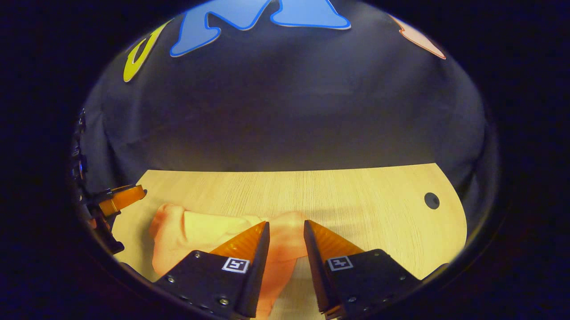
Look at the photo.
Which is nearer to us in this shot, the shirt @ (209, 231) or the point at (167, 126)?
The shirt @ (209, 231), by the look of it.
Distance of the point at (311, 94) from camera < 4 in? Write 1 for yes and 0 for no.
0
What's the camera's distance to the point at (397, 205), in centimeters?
Maybe 20.3 cm.
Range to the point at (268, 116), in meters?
The camera is 0.255 m from the point at (268, 116).
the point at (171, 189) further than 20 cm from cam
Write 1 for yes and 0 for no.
1
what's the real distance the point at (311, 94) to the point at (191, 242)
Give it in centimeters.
I'd say 36.8 cm.
